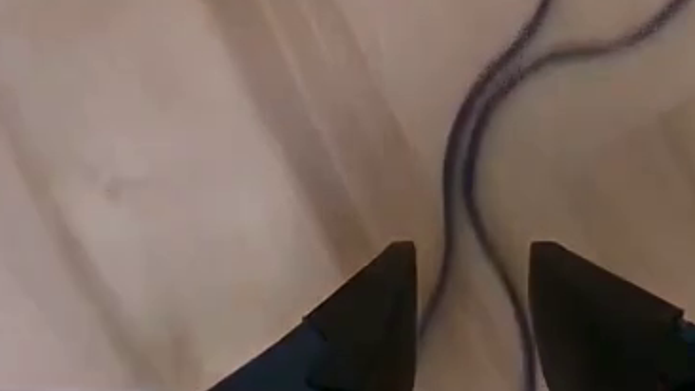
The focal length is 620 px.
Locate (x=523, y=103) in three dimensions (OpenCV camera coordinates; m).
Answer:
(0.036, -0.019, 0.122)

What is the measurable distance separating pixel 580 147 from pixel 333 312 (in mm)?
70

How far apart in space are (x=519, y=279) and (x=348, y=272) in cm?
3.5

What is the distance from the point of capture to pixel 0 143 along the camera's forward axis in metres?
0.13

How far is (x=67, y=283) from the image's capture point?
0.435 feet

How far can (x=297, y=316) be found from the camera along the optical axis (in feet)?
0.42

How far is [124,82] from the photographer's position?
130 millimetres

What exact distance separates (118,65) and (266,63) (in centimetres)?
3.0

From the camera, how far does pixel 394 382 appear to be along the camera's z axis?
3.08 inches

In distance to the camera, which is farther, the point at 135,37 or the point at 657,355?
the point at 135,37

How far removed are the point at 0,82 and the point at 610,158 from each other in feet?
0.41

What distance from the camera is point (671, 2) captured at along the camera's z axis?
118 mm

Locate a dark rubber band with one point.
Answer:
(566, 54)

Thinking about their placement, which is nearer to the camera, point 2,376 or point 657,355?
point 657,355

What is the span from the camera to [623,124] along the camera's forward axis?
0.395 ft

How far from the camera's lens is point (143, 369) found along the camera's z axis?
132 millimetres

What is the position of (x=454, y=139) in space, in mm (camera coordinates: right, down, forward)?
(22, -11, 124)
